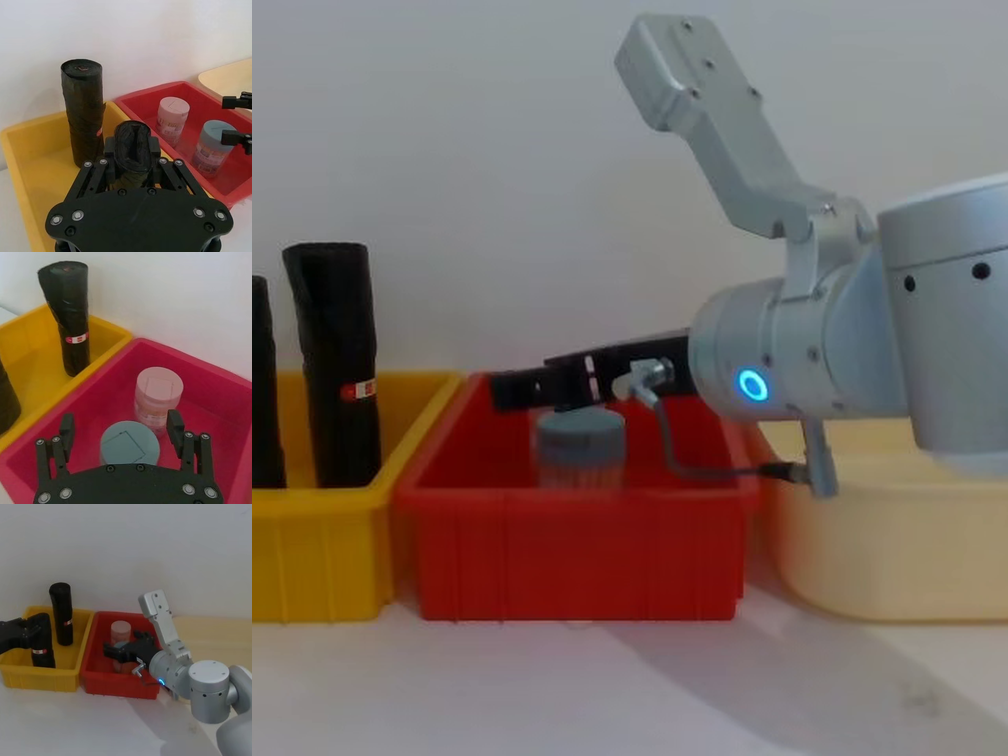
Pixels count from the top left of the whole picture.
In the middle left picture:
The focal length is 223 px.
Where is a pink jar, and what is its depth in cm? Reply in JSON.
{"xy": [158, 393], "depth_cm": 22.6}
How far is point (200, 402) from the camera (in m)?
0.304
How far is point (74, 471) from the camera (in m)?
0.246
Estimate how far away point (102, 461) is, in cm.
17.8
